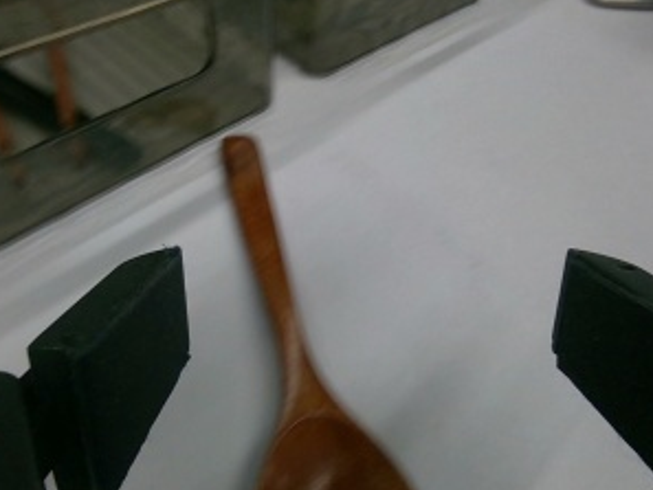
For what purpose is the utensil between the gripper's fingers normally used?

Stirring, serving or eating food.

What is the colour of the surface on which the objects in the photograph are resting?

The objects are resting on a white surface.

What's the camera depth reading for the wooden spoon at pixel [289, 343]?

~14.4cm

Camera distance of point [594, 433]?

~14.2cm

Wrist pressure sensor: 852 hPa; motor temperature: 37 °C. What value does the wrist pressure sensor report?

The wrist pressure sensor reports 852 hPa.

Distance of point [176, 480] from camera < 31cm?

yes

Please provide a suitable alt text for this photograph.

A brown wooden spoon lies between the two dark fingers of a gripper, with see-through containers behind it.

